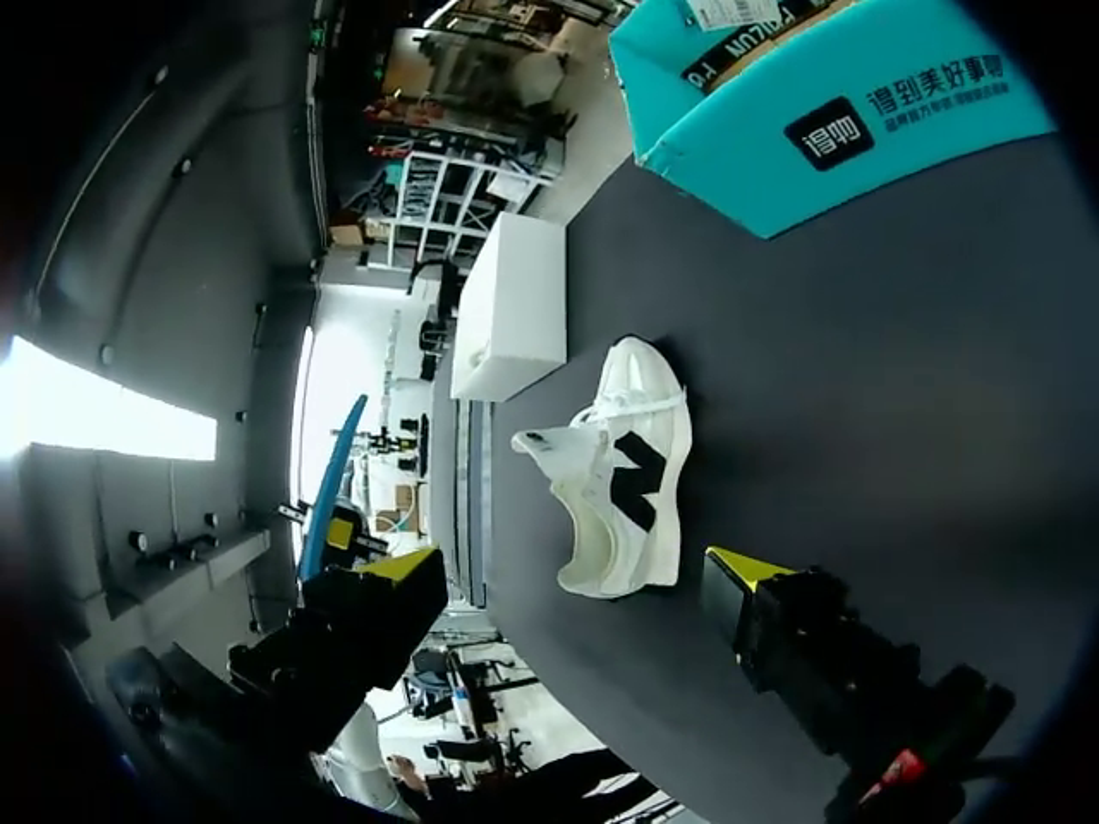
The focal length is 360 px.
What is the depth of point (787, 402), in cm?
26.7
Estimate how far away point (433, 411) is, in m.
2.50
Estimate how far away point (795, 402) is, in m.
0.26
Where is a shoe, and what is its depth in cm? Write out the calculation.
Pixel: (612, 464)
Opposite edges: (553, 494), (688, 447)
Size in pixels = sqrt((688 - 553)**2 + (494 - 447)**2) = 143 px
Actual size ~ 15.1 cm
Distance = focal length * actual size / size in pixels = 360 * 15.1 / 143 = 38.0 cm
